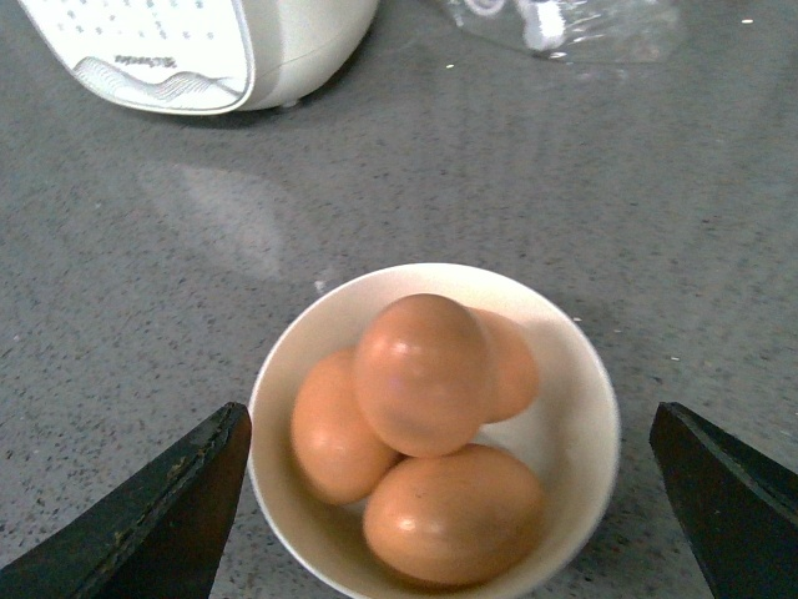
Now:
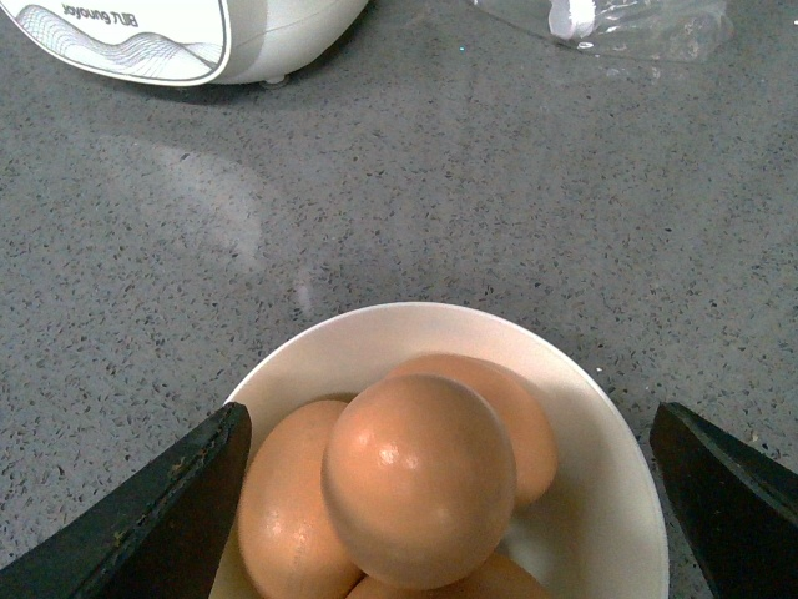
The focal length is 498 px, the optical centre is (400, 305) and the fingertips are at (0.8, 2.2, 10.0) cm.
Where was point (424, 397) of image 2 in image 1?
[425, 307]
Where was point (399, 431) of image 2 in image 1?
[408, 329]
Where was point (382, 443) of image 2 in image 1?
[396, 340]
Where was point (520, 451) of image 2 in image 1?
[506, 369]
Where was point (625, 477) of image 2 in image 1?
[590, 387]
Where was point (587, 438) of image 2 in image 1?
[561, 362]
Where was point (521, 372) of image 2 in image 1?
[508, 315]
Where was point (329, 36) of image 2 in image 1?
[335, 63]
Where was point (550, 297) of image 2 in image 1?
[534, 265]
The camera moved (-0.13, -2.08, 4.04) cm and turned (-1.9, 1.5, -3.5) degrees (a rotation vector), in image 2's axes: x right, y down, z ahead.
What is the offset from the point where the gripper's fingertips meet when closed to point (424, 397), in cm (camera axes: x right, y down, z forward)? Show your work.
Same point in image 1: (425, 307)
Lens distortion: small
Corrected for the turn = (425, 307) rotated by (1.9, -1.5, 3.5) degrees = (412, 292)
Parallax in y = 292 - 397 = -105 px
Pixels from centre = 292 - 305 = -13 px
Depth = (focal length · move down - pixels from centre · move ahead) / parallax = (498 · (-2.08) - (-13) · 4.04) / (-105) = (-1035.84 - (-52.52)) / (-105) = -983.32 / (-105) = 9.4 cm
Right of the camera = (x - centre x) · depth / focal length = (424 - 400) · 9.4 / 498 = 0.5 cm
Down from the camera = (y - centre y) · depth / focal length = (397 - 305) · 9.4 / 498 = 1.7 cm
From the fingertips = (right, down, depth) - fingertips = (0.5, 1.7, 9.4) - (0.8, 2.2, 10.0) = (-0.3, -0.5, -0.6) cm
Is that point where the fingertips would close? yes
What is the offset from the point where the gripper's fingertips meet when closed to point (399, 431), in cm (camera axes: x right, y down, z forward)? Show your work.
Same point in image 1: (408, 329)
Lens distortion: small
Corrected for the turn = (408, 329) rotated by (1.9, -1.5, 3.5) degrees = (394, 313)
Parallax in y = 313 - 431 = -118 px
Pixels from centre = 313 - 305 = 8 px
Depth = (focal length · move down - pixels from centre · move ahead) / parallax = (498 · (-2.08) - 8 · 4.04) / (-118) = (-1035.84 - 32.32) / (-118) = -1068.16 / (-118) = 9.1 cm
Right of the camera = (x - centre x) · depth / focal length = (399 - 400) · 9.1 / 498 = 0.0 cm
Down from the camera = (y - centre y) · depth / focal length = (431 - 305) · 9.1 / 498 = 2.3 cm
From the fingertips = (right, down, depth) - fingertips = (0.0, 2.3, 9.1) - (0.8, 2.2, 10.0) = (-0.8, 0.1, -0.9) cm
Is that point where the fingertips would close? yes
